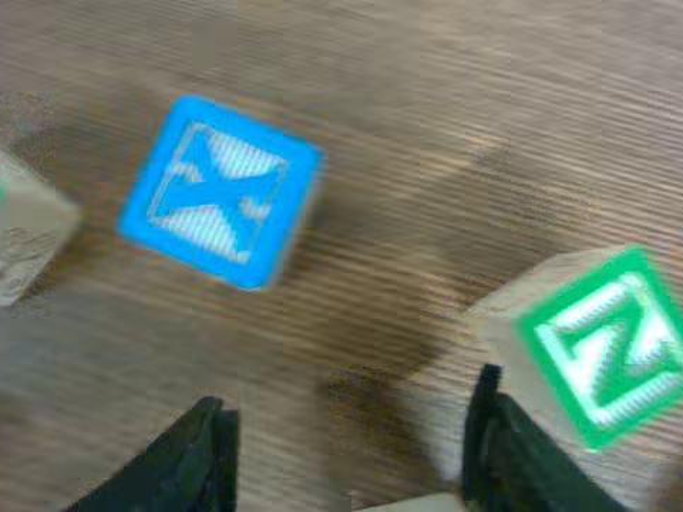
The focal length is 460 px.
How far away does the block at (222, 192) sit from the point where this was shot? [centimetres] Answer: 8.8
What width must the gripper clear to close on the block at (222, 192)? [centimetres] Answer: 3.1
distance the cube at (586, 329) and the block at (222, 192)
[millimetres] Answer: 77
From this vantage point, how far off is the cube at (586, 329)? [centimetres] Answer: 9.2
